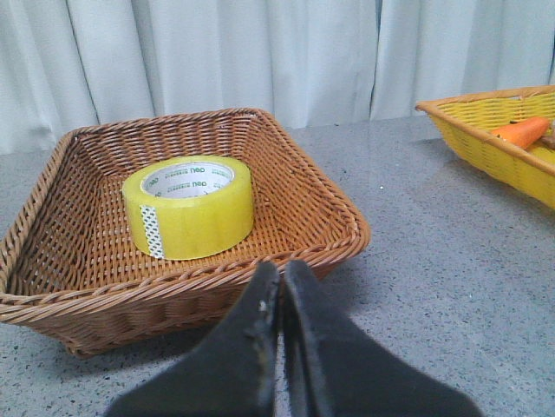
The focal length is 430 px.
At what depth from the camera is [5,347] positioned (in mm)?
294

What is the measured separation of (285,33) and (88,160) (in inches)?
13.52

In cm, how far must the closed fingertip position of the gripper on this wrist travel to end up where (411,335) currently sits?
20.8

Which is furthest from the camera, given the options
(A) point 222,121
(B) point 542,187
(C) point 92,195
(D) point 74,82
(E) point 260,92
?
(E) point 260,92

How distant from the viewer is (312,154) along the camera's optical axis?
59.4 cm

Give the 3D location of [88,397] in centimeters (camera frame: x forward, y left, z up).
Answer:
(25.7, 11.3, -12.3)

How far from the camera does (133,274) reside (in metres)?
0.340

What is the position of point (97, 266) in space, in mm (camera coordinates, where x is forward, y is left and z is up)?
(352, 148, -61)

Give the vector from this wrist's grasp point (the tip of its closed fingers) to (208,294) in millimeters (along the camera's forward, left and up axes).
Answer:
(147, 42, -30)

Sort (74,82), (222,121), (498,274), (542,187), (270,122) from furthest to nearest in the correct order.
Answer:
(74,82)
(222,121)
(270,122)
(542,187)
(498,274)

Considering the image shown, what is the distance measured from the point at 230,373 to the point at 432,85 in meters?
0.760

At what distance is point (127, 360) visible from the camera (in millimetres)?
280

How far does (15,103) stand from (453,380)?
0.632 metres

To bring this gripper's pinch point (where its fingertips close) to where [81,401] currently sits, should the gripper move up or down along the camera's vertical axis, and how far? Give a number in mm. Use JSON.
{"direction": "down", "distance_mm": 91}

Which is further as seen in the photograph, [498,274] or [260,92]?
[260,92]

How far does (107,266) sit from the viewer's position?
0.351m

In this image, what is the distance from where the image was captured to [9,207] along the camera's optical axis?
479mm

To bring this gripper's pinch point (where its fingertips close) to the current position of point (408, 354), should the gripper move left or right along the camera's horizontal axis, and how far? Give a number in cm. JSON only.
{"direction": "right", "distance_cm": 8.4}

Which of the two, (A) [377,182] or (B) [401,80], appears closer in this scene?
(A) [377,182]

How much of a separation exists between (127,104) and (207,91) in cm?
11.7

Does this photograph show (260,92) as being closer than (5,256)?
No

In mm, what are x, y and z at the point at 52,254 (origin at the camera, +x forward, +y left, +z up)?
(325, 170, -48)

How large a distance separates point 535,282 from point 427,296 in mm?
89

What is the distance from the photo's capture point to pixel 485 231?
404 millimetres

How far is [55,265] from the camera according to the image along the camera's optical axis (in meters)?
0.323

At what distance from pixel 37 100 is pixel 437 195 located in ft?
1.782

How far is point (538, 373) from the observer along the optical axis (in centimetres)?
26.1
